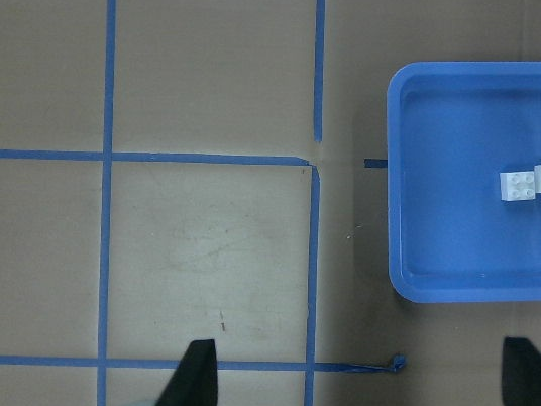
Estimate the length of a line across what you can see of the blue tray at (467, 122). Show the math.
Actual span: about 26.4 cm
Edges: (515, 62), (517, 300)
Span in pixels = sqrt((517 - 515)^2 + (300 - 62)^2) = 238 px
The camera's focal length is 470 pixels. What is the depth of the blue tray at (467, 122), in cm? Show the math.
Depth = focal length * actual span / span in pixels = 470 * 26.4 / 238 = 52.1 cm
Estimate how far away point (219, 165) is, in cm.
54.5
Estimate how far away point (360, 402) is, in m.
0.55
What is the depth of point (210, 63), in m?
0.54
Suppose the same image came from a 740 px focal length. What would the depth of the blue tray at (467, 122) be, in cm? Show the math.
Depth = focal length * actual span / span in pixels = 740 * 26.4 / 238 = 82.1 cm
